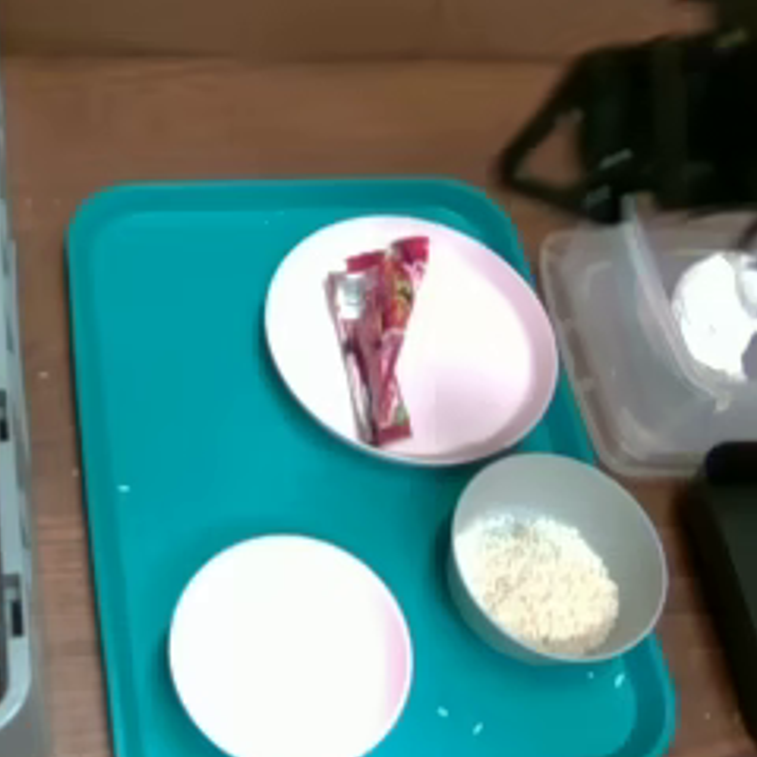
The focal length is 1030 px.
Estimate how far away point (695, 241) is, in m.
0.718
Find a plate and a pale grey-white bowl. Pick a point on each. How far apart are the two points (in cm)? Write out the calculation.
Plate: pixel (474, 370), depth ≈ 64.8 cm
Pale grey-white bowl: pixel (525, 484), depth ≈ 58.7 cm
Gap in the image plane ≈ 7.2 cm
Depth gap = 64.8 − 58.7 = 6.1 cm
Straight-line distance = √(gap in the image plane² + depth gap²) = √(7.2² + 6.1²) = 9.4 cm
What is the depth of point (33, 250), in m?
0.659
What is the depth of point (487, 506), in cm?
58.5
